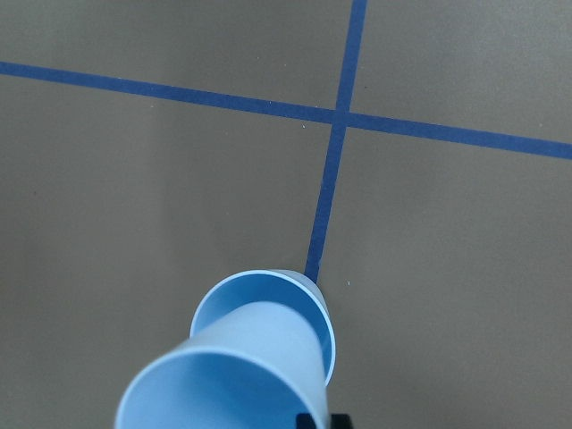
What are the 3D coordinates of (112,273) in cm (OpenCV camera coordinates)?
(-13.3, 4.6, 31.5)

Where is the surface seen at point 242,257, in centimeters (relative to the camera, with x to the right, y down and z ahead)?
(-3.2, 3.3, 29.9)

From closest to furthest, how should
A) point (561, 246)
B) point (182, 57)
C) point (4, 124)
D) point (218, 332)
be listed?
point (218, 332) → point (561, 246) → point (182, 57) → point (4, 124)

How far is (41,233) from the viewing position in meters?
0.325

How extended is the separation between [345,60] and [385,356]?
0.207m

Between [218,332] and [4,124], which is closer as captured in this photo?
[218,332]

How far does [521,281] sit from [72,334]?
12.92 inches

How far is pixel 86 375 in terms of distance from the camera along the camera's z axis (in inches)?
12.55

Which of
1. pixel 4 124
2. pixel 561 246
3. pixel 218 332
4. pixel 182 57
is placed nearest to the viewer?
pixel 218 332

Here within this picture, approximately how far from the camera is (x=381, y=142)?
284 millimetres

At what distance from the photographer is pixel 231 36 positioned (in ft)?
0.987

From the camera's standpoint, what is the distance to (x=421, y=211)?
28.0 centimetres

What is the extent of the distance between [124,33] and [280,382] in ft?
0.901

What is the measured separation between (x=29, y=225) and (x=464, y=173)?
1.079 feet

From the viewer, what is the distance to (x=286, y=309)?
204mm

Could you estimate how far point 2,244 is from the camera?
0.331 m

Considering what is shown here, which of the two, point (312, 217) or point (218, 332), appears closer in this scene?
point (218, 332)

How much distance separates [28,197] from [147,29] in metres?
0.162

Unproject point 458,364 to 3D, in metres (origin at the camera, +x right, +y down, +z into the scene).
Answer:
(0.116, 0.101, 0.276)

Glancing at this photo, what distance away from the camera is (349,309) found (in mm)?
287

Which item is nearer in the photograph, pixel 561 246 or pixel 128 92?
pixel 561 246

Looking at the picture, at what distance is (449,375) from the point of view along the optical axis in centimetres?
27.7

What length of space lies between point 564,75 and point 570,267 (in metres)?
0.125
